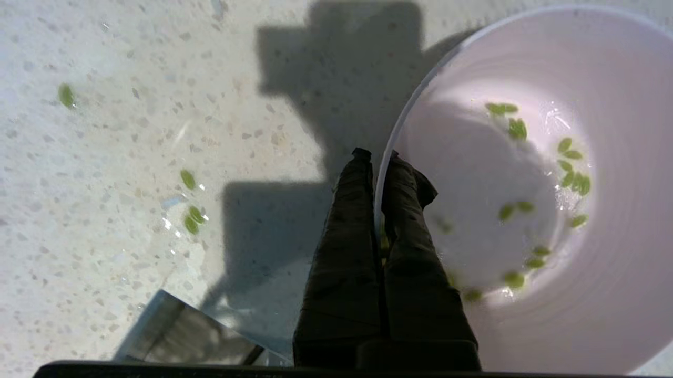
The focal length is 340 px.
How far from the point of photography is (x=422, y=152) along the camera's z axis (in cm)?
15.8

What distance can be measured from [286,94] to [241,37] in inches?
1.12

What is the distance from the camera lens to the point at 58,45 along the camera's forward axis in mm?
129

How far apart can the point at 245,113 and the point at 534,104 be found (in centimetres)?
12.9

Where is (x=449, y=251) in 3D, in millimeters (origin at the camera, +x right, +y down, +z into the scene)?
(56, 28, 168)

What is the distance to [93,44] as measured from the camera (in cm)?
13.1

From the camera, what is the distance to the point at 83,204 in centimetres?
13.8

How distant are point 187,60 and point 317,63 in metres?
0.052

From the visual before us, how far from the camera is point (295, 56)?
0.460ft

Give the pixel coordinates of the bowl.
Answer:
[604, 325]

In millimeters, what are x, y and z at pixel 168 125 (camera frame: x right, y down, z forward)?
(-68, -28, 138)

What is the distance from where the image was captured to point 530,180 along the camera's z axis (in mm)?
167

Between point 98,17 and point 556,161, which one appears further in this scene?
point 556,161

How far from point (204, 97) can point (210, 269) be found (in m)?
0.073

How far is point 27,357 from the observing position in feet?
0.470

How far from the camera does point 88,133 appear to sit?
0.135 metres

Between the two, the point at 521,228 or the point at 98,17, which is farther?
the point at 521,228
